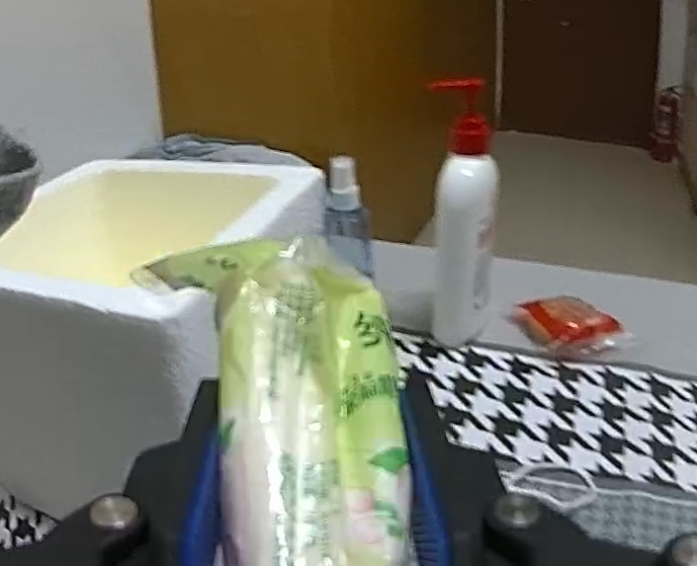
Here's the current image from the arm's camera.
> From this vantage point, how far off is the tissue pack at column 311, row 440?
0.095 meters
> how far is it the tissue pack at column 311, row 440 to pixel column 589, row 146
3.912 meters
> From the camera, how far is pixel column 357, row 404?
0.102 meters
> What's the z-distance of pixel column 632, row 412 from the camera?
0.385 meters
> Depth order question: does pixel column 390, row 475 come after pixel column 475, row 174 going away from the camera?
No
